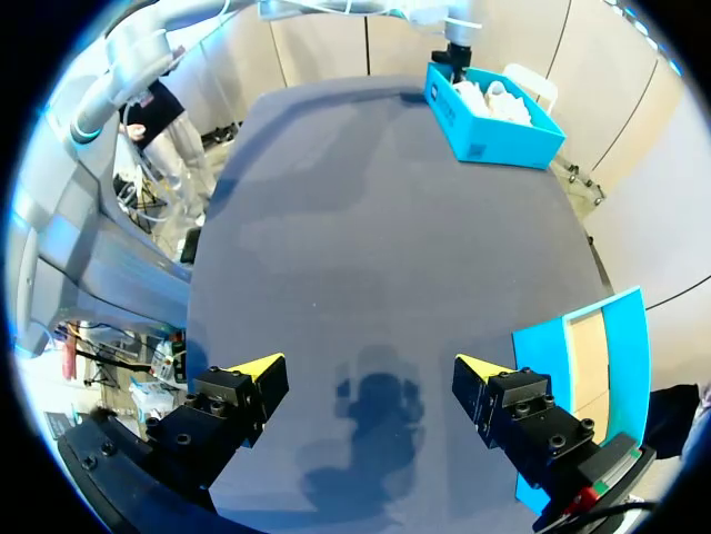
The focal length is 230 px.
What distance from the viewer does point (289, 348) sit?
0.364 meters

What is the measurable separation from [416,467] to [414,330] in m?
0.244

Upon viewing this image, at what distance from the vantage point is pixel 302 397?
13.19 inches

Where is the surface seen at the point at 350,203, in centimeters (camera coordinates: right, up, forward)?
(-4.2, 14.4, 46.1)

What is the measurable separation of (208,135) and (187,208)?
1227mm

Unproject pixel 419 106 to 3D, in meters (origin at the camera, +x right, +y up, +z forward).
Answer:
(0.153, 0.533, 0.596)

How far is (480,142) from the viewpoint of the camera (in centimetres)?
43.5

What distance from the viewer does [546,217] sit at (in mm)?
440

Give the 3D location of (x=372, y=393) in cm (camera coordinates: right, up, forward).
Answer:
(0.2, -18.9, 33.6)

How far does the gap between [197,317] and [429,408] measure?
1.568 ft

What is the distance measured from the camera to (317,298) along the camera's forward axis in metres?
0.394

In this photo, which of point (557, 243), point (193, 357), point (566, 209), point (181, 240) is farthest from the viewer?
point (181, 240)

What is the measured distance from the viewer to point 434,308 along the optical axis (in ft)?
1.247

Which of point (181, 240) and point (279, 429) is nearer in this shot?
point (279, 429)

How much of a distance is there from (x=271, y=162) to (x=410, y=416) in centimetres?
64.0

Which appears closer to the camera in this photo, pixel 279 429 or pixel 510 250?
pixel 279 429

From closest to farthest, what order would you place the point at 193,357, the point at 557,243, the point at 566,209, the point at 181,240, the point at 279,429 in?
1. the point at 279,429
2. the point at 193,357
3. the point at 557,243
4. the point at 566,209
5. the point at 181,240

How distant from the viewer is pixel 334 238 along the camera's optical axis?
433 mm

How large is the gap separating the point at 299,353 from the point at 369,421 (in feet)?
0.526

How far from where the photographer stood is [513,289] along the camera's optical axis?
1.262ft

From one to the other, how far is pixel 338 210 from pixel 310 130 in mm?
320

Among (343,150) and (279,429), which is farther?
(343,150)

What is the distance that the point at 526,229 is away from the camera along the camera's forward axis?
0.429m
